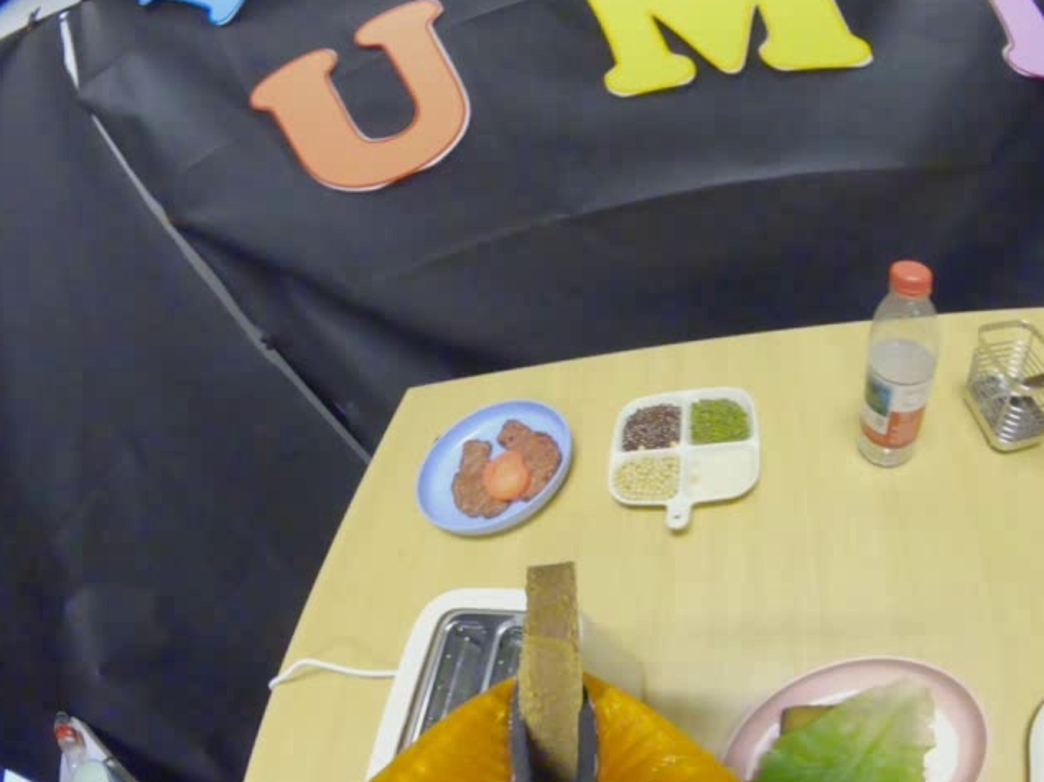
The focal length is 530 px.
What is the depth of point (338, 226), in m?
0.69
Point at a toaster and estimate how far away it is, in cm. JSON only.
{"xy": [466, 664], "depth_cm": 32.1}
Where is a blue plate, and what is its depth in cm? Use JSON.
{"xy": [442, 479], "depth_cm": 64.3}
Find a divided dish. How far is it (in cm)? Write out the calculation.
Location: (730, 468)
Opposite edges: (610, 458), (759, 458)
Size in pixels = 759 - 610 = 149 px
Actual size ≈ 16.1 cm
Distance = focal length * actual size / size in pixels = 530 * 16.1 / 149 = 57.3 cm
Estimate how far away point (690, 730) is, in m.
0.37
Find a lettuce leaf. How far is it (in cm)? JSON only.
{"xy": [857, 751], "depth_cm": 27.6}
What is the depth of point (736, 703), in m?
0.37
